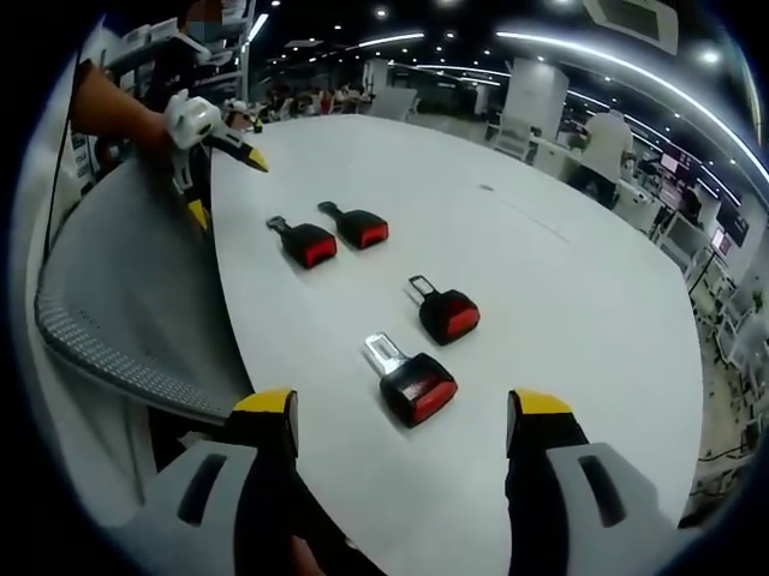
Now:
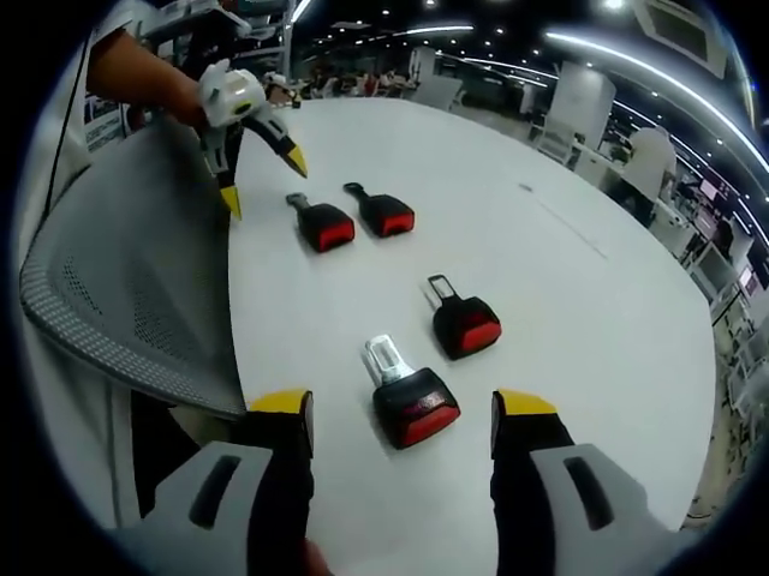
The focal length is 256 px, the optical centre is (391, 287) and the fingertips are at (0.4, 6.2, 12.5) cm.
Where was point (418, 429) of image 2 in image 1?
[425, 405]
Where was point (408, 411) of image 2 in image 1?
[413, 391]
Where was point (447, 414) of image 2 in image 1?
[448, 389]
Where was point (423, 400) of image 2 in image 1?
[425, 380]
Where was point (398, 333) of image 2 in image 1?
[390, 329]
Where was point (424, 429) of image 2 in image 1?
[430, 404]
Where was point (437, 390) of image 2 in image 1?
[436, 370]
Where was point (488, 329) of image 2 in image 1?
[468, 315]
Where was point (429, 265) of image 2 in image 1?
[408, 268]
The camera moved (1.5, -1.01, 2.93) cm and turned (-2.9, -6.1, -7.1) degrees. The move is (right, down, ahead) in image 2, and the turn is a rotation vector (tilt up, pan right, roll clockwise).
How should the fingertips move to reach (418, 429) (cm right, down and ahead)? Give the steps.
Same point in image 1: (425, 405)
Lens distortion: too large to triangulate
Estimated depth ≈ 14.8 cm
Right of the camera ≈ 1.8 cm
Down from the camera ≈ 9.3 cm
Offset = (right, down, depth) - fingertips = (1.8, 9.3, 14.8) - (0.4, 6.2, 12.5) = (1.4, 3.1, 2.3) cm
Between the fingers? no
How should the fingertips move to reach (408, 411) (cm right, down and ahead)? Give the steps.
Same point in image 1: (413, 391)
Lens distortion: too large to triangulate
Estimated depth ≈ 15.2 cm
Right of the camera ≈ 1.1 cm
Down from the camera ≈ 8.1 cm
Offset = (right, down, depth) - fingertips = (1.1, 8.1, 15.2) - (0.4, 6.2, 12.5) = (0.7, 1.9, 2.7) cm
Between the fingers? no
